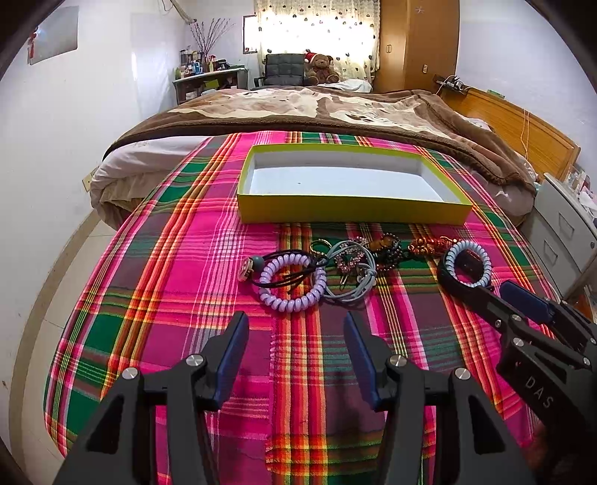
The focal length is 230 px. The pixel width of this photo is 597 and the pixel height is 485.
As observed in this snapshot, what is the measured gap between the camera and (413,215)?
226 millimetres

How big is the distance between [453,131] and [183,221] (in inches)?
54.91

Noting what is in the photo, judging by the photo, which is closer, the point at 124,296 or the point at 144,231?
the point at 124,296

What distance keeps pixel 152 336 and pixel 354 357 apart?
0.140 metres

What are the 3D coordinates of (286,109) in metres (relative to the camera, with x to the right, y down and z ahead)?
(-0.037, -0.631, 0.835)

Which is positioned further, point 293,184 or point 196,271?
point 293,184

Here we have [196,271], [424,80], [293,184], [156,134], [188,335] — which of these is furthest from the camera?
[424,80]

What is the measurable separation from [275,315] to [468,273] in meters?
0.196

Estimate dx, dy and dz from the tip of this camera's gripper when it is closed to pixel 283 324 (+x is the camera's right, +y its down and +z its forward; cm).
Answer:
(-0.8, 1.2, 2.4)

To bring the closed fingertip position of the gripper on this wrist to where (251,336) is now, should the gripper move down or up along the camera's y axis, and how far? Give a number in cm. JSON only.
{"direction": "down", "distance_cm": 2.0}

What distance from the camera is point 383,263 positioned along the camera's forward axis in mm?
186

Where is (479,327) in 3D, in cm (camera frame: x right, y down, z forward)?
(16.0, 6.1, 14.5)

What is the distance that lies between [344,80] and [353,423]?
2779 millimetres

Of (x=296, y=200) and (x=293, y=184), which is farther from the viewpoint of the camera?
(x=293, y=184)

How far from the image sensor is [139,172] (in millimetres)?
526

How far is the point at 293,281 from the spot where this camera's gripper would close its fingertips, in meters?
0.040

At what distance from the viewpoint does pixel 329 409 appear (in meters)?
0.113

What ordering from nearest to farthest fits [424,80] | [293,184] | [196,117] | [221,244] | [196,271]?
[196,271] < [221,244] < [293,184] < [196,117] < [424,80]

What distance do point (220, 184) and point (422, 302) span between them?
0.274m

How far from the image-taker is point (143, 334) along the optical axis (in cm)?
14.0

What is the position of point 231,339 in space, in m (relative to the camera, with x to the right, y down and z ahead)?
(-0.027, 0.035, 0.090)

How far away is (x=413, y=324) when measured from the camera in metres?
0.153

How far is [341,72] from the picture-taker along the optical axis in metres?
1.900

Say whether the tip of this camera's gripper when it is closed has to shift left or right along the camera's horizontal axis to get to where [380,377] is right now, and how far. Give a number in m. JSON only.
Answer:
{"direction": "right", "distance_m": 0.031}

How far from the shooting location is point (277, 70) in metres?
1.851

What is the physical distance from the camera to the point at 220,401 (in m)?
0.063

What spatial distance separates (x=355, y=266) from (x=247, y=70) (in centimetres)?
279.5
